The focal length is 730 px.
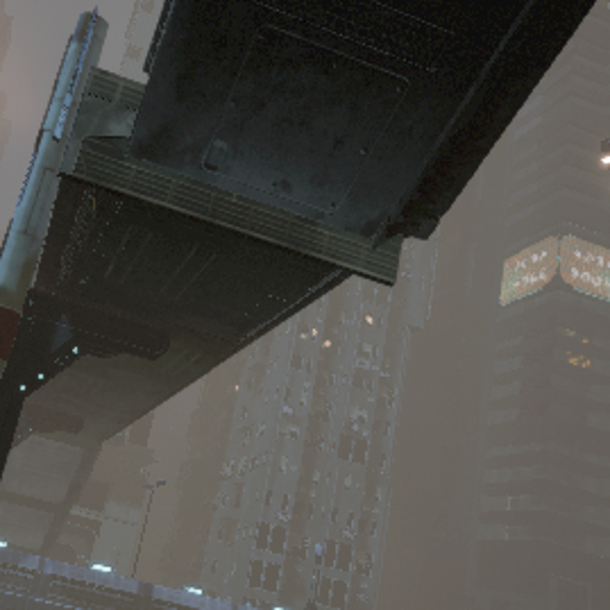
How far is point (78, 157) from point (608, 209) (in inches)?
3308

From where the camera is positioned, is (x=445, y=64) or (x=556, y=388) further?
(x=556, y=388)

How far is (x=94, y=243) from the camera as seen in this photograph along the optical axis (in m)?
13.3

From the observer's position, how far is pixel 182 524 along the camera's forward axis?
71.8 meters

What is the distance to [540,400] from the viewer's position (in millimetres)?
76771

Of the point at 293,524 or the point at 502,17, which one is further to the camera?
the point at 293,524

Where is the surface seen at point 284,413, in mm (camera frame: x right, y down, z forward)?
(-2015, 9328, 62252)

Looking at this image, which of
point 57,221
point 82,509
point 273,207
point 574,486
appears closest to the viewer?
point 273,207

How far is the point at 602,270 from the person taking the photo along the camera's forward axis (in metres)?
83.5

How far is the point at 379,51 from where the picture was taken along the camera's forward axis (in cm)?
1036

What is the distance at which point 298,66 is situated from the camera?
407 inches

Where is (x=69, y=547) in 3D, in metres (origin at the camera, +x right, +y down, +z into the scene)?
(-19.39, 20.06, 56.38)

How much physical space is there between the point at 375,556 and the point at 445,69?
5869 cm

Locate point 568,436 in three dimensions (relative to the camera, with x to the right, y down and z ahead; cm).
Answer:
(2428, 1279, 7529)

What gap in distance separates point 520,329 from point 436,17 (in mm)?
76101

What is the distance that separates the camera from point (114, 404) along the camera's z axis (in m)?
26.1

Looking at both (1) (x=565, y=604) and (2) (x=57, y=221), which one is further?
(1) (x=565, y=604)

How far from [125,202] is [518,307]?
77.6 m

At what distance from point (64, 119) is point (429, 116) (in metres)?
9.18

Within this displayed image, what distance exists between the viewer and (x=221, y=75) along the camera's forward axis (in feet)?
33.7

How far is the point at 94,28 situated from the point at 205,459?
210 ft

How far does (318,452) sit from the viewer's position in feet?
211

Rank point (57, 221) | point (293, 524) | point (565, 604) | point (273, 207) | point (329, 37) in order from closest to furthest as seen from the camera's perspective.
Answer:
point (329, 37)
point (273, 207)
point (57, 221)
point (293, 524)
point (565, 604)
